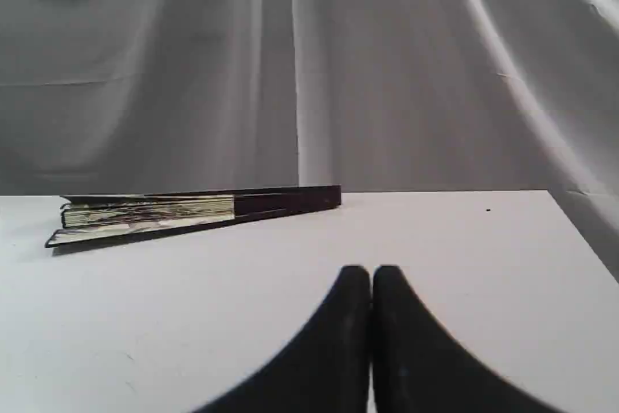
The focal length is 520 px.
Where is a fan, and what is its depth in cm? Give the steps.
Pixel: (180, 213)
Endpoints: (61, 221), (340, 188)
Span in the image = sqrt((340 - 61)^2 + (221 - 188)^2) = 281 px
Real span ≈ 32.8 cm
Depth = focal length * real span / span in the image = 520 * 32.8 / 281 = 60.7 cm
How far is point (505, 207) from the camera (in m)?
0.652
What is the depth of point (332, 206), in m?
0.656
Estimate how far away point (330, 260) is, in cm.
54.1
